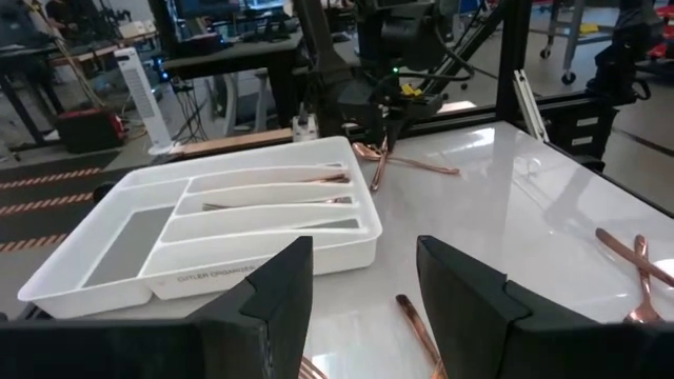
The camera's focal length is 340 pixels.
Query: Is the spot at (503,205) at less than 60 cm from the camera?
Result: yes
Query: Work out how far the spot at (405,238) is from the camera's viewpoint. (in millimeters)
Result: 424
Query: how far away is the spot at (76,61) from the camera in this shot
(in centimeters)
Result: 348.3
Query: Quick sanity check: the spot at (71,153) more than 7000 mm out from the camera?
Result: no
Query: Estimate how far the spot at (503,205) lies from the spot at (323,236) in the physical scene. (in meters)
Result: 0.245
